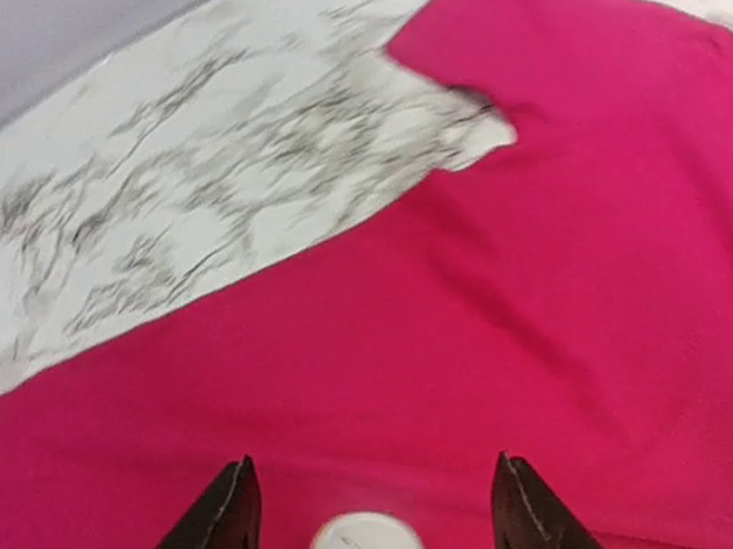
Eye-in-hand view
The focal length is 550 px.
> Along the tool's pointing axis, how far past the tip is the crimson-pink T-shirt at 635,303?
about 13.9 cm
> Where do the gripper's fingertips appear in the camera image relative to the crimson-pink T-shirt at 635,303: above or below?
below
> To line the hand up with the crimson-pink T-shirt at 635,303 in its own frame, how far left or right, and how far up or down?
12.6 cm right and 6.0 cm down
